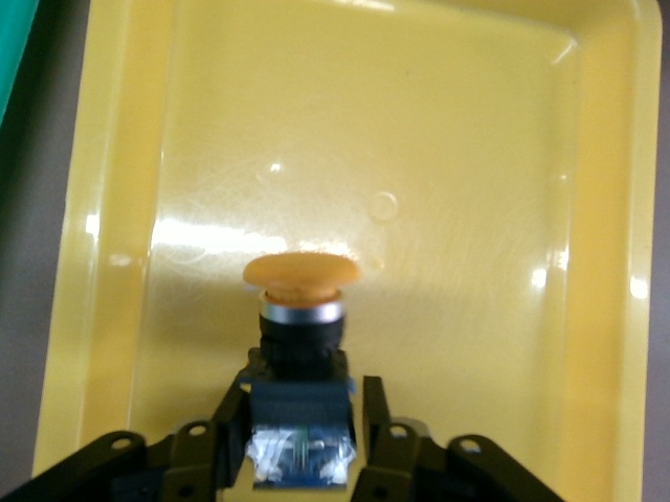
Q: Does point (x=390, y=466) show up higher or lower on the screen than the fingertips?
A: lower
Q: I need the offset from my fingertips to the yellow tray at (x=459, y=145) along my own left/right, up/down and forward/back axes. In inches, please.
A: right 3.0 inches, up 4.3 inches and forward 2.4 inches
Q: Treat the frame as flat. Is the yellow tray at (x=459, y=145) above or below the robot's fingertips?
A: above
